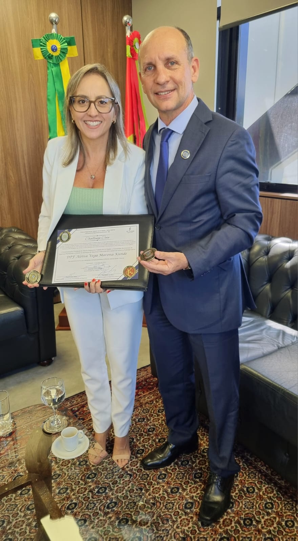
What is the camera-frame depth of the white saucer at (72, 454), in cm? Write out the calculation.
Edges: (51, 449), (89, 446)
Physical size across the view ≈ 12.6 cm
Size in the image = √((89 − 51)² + (449 − 446)²) = 38 px
Focal length ≈ 400 px
Depth = focal length × physical size ÷ size in the image = 400 × 12.6 ÷ 38 = 132.6 cm
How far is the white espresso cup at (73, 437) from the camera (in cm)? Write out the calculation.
Edges: (71, 426), (71, 451)
Physical size across the view ≈ 8.2 cm
Size in the image = 451 − 426 = 25 px
Depth = focal length × physical size ÷ size in the image = 400 × 8.2 ÷ 25 = 131.2 cm
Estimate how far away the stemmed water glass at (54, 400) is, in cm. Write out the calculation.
Edges: (52, 377), (55, 433)
Physical size across the view ≈ 19.2 cm
Size in the image = √((55 − 52)² + (433 − 377)²) = 56 px
Depth = focal length × physical size ÷ size in the image = 400 × 19.2 ÷ 56 = 137.1 cm
